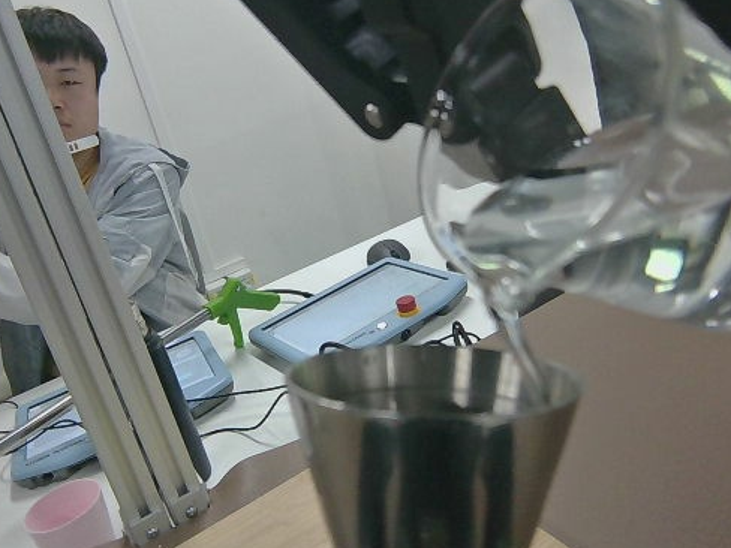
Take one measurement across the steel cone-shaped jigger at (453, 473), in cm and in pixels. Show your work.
Physical size ≈ 3.9 cm
Endpoints: (312, 473), (554, 473)
Size in the image = 554 - 312 = 242 px
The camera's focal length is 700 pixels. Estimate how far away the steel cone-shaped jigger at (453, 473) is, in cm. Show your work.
Distance from the camera = focal length × physical size / size in the image = 700 × 3.9 / 242 = 11.3 cm
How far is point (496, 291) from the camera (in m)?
0.159
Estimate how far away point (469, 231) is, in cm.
15.4
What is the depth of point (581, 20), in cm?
11.9
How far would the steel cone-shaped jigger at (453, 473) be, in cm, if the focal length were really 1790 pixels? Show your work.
Distance from the camera = focal length × physical size / size in the image = 1790 × 3.9 / 242 = 28.8 cm
